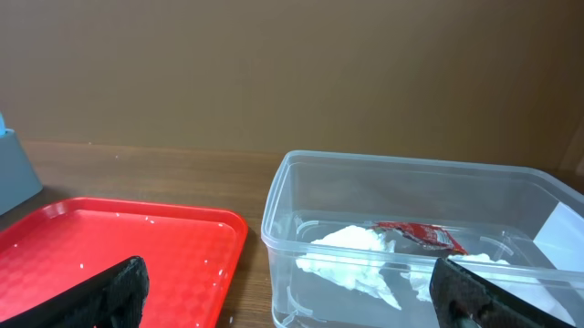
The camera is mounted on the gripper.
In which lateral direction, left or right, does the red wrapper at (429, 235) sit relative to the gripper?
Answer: right
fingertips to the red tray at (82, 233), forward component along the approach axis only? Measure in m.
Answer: around 0.236 metres
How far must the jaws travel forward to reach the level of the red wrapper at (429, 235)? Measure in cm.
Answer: around 20.8 centimetres
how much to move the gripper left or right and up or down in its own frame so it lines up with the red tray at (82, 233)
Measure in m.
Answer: 0.271 metres left, 0.171 metres down
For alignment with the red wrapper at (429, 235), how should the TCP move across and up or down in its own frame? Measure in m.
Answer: 0.162 metres right, 0.149 metres down
